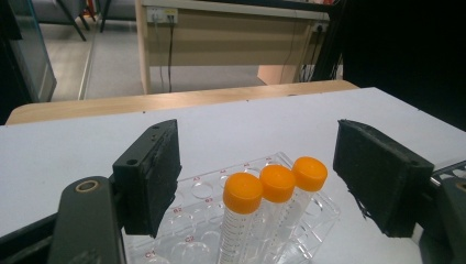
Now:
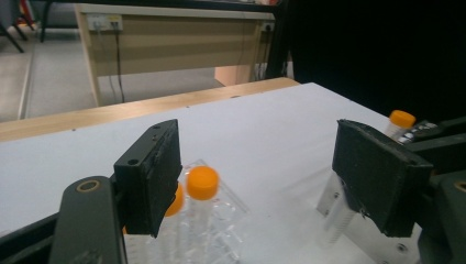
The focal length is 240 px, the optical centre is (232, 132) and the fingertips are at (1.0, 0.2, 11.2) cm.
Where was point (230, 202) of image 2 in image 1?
[318, 200]
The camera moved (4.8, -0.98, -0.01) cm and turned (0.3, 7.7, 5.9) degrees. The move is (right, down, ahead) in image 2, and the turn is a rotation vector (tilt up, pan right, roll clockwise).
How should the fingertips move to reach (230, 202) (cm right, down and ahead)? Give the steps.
Match in image 1: (318, 200)
Lens distortion: small
Corrected for the turn = (318, 200) rotated by (-0.3, -7.7, -5.9) degrees = (289, 191)
Parallax in x = 289 - 230 = 59 px
Pixels from centre = 289 - 232 = 57 px
Depth = (focal length · move right - pixels from centre · move ahead) / parallax = (240 · 4.8 - 57 · (-0.01)) / 59 = (1152 - (-0.57)) / 59 = 1152.57 / 59 = 19.5 cm
Right of the camera = (x - centre x) · depth / focal length = (230 - 232) · 19.5 / 240 = -0.2 cm
Down from the camera = (y - centre y) · depth / focal length = (202 - 132) · 19.5 / 240 = 5.7 cm
Offset = (right, down, depth) - fingertips = (-0.2, 5.7, 19.5) - (1.0, 0.2, 11.2) = (-1.2, 5.5, 8.3) cm
Between the fingers? no
